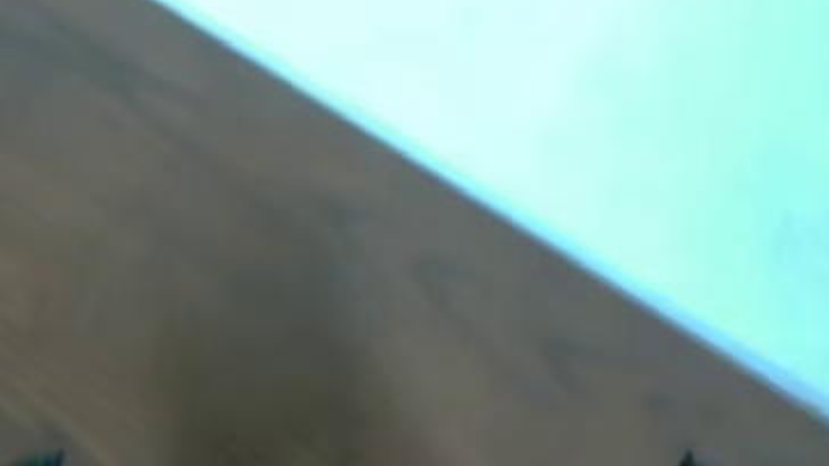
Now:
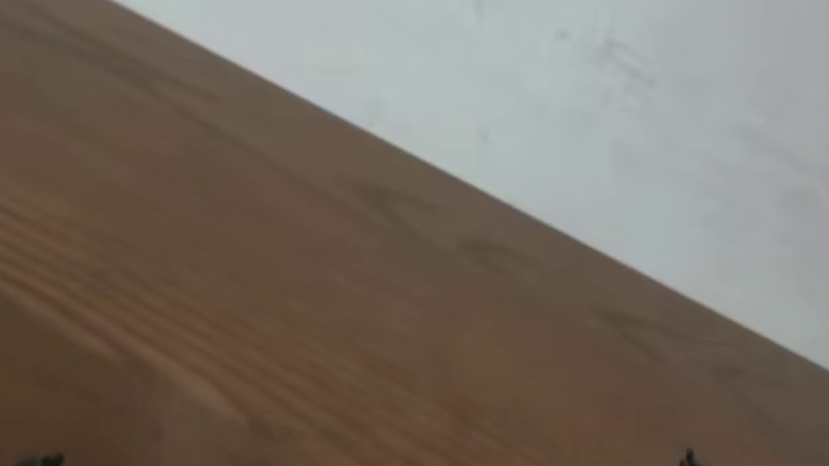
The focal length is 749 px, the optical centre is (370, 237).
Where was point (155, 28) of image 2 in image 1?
[158, 17]
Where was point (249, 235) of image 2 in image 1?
[185, 287]
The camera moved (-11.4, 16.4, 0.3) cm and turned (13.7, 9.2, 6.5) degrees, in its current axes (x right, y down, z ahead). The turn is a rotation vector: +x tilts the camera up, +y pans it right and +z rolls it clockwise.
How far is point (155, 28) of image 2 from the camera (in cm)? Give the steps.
Same point in image 1: (158, 17)
Lens distortion: small
Without the rotation = (158, 17) rotated by (-13.7, -9.2, -6.5) degrees = (17, 227)
Parallax in y = 227 - 28 = 199 px
Pixels from centre = 227 - 237 = -10 px
Depth = (focal length * move down - pixels from centre * move ahead) / parallax = (749 * 16.4 - (-10) * 0.3) / 199 = (12283.6 - (-3)) / 199 = 12286.6 / 199 = 61.7 cm
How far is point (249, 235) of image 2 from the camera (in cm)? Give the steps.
Same point in image 1: (185, 287)
Lens distortion: small
Without the rotation = (185, 287) rotated by (-13.7, -9.2, -6.5) degrees = (56, 513)
Parallax in y = 513 - 235 = 278 px
Pixels from centre = 513 - 237 = 276 px
Depth = (focal length * move down - pixels from centre * move ahead) / parallax = (749 * 16.4 - 276 * 0.3) / 278 = (12283.6 - 82.8) / 278 = 12200.8 / 278 = 43.9 cm
